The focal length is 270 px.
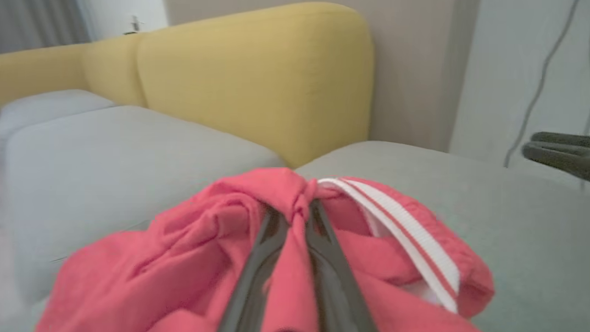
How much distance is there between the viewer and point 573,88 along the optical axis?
65.3 cm

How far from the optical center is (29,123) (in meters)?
1.226

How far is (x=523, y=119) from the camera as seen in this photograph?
0.753m

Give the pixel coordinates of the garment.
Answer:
(174, 265)

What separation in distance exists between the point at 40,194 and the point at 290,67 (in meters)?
0.603

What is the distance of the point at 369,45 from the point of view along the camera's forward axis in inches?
29.54

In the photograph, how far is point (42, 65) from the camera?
6.691ft

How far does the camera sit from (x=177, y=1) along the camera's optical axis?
1.472 meters

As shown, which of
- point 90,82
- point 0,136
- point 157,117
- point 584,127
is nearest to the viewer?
point 584,127

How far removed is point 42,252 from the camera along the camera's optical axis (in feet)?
1.302

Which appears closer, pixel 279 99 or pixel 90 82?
pixel 279 99

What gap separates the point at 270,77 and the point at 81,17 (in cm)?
326.6

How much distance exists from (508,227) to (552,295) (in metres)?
0.102

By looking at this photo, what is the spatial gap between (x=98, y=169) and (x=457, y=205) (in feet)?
2.354

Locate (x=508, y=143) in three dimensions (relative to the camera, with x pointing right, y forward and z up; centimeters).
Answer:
(64.5, 79.6, 6.9)

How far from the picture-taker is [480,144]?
0.853m

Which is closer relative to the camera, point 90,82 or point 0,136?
point 0,136

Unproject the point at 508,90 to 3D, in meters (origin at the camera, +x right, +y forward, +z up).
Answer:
(0.608, 0.757, 0.214)
